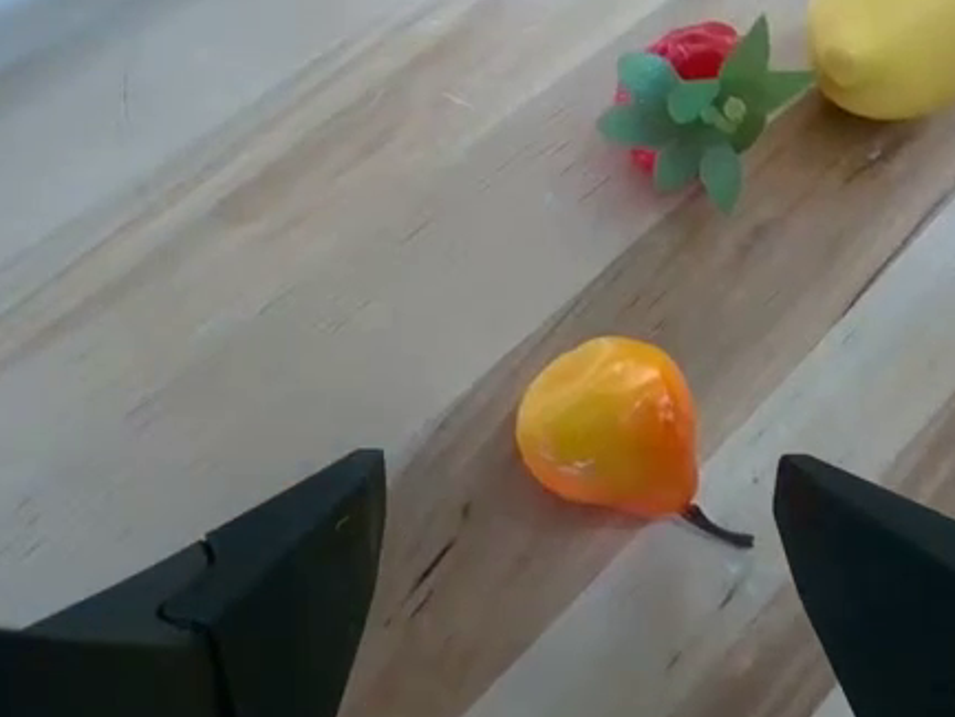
(1) Which direction, right or left, in the image should the round yellow toy lemon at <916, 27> be carried to place it onto the small round orange-yellow fruit at <607, 418>?
Solution: left
(2) If the gripper closed right now aiming at the round yellow toy lemon, on which side of the gripper, from the camera's view, would the round yellow toy lemon be left behind, right or left?
Solution: right
